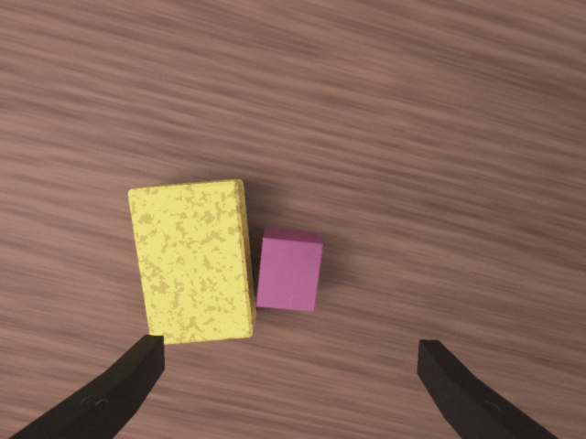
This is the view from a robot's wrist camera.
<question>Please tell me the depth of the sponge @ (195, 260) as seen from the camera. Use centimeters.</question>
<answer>It's about 21.0 cm away.</answer>
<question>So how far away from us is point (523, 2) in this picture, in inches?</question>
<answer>About 8.9 in from the camera.</answer>
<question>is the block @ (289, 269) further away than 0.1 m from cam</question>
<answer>Yes</answer>
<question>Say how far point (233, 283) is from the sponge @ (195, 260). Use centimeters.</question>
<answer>approx 2.7 cm</answer>
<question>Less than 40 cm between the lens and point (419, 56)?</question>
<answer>Yes</answer>
